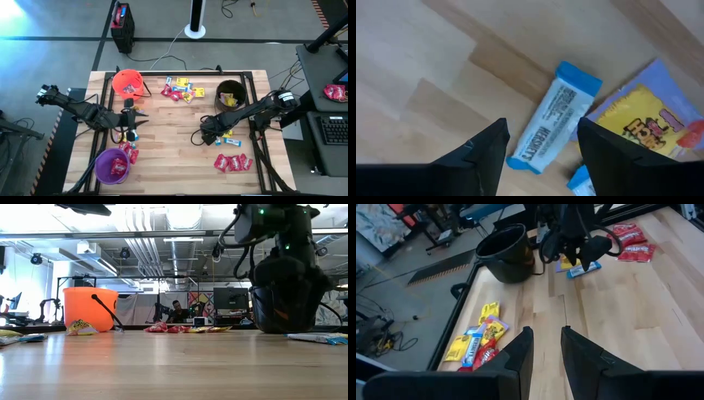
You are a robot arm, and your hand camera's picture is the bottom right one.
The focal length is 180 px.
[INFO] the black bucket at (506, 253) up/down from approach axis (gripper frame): 0.020 meters up
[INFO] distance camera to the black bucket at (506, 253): 0.484 meters
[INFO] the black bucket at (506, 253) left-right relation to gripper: left
